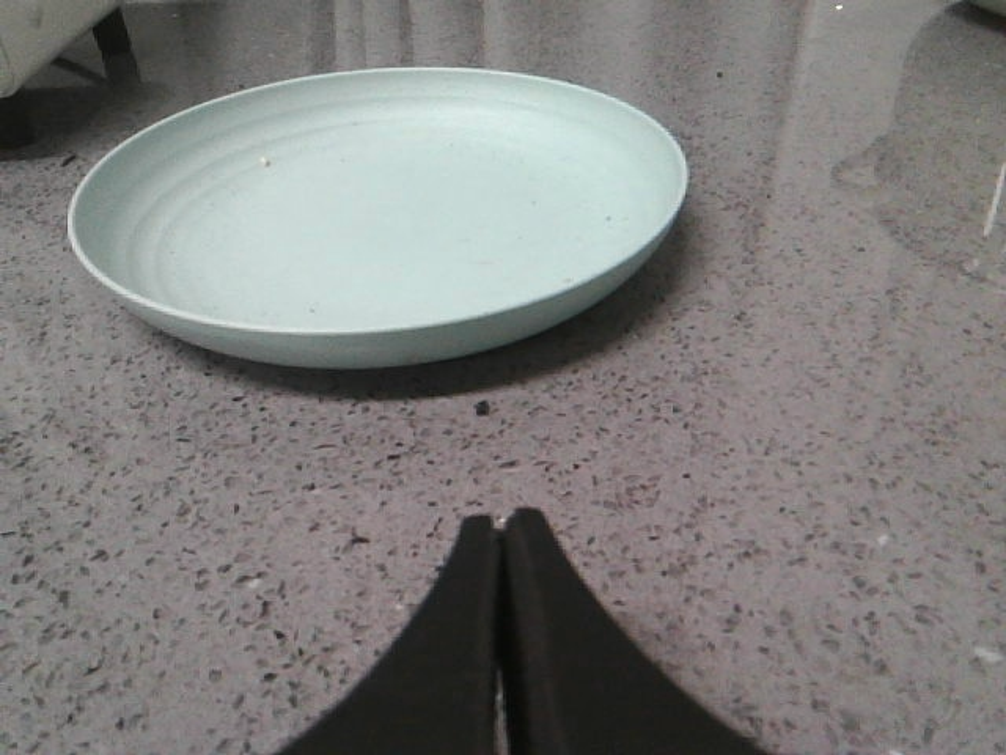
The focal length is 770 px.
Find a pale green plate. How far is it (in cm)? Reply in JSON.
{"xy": [376, 203], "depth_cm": 29.4}
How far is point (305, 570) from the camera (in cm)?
16.5
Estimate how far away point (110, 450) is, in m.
0.195
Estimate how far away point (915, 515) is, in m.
0.174
